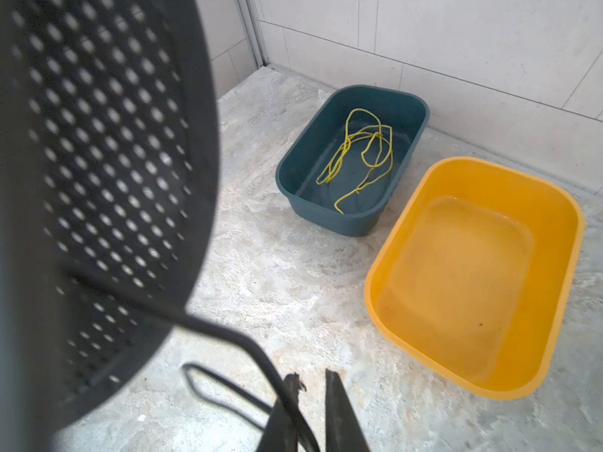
Could you check which is nearer to the camera, the point at <584, 181> or the point at <282, 61>? Tell me briefly.
=> The point at <584, 181>, by the look of it.
Could you check which is nearer to the camera, the point at <372, 256> or the point at <239, 179>? Tell me briefly.
=> The point at <372, 256>, by the look of it.
Could you check which is nearer to the camera, the point at <597, 75> or the point at <292, 33>? Tell me briefly.
=> The point at <597, 75>, by the look of it.
Using depth, how far is the point at <282, 61> from the point at <332, 223>? In centimetres, please. Round it. Tell me briefly.
=> My estimate is 52 centimetres.
Along the viewing direction, how far away is the point at <332, 223>? In centimetres, please. Round it. Tell me briefly.
=> Looks like 34 centimetres.
Distance of the point at <239, 179> relative to the point at <372, 256>? In centimetres, please. Round it. Tell me briefly.
=> About 28 centimetres.
Determine the distance from the point at <292, 33> to the point at <597, 75>. In centimetres, please. Round it. Tell me briefly.
=> About 53 centimetres, straight-line.
